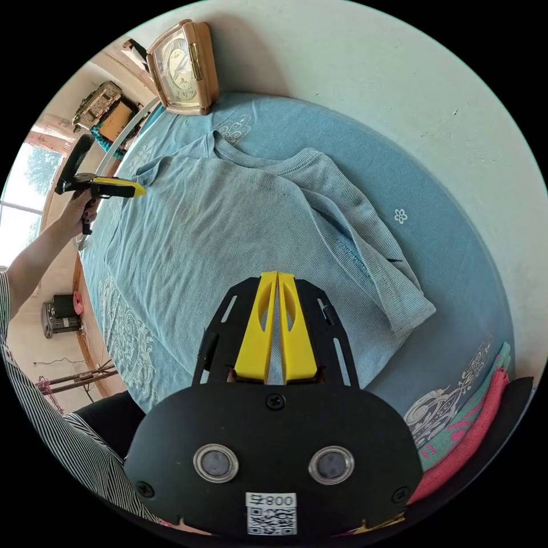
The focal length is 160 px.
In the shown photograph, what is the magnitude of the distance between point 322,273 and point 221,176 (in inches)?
13.13

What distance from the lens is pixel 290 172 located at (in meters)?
0.300

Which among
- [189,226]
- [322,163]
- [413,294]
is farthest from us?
[189,226]

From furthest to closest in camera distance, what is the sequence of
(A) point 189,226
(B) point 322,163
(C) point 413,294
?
(A) point 189,226 > (B) point 322,163 > (C) point 413,294

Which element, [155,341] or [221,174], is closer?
[221,174]

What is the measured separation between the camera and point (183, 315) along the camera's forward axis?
1.107 feet

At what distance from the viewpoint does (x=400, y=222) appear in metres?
0.260

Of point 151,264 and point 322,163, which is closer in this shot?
point 322,163

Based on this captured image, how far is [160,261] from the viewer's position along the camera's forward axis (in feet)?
1.202

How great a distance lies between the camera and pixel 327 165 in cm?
26.5

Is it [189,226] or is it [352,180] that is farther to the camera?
[189,226]

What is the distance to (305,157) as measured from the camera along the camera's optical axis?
0.285 m

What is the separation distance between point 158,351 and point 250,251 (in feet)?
1.548

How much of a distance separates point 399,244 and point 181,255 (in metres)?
0.495

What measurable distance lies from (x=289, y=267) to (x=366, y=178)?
264 mm

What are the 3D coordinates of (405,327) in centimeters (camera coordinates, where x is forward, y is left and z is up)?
(20.9, -21.7, -8.3)

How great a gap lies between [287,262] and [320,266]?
62 mm

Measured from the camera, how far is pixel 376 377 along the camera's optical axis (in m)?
0.275

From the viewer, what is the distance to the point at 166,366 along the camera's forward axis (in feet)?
1.348

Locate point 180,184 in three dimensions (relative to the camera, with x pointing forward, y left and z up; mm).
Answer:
(378, 290, 281)

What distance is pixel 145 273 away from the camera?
0.375 metres

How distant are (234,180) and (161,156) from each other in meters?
0.446

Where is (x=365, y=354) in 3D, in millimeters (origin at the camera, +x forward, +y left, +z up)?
(255, -168, -143)
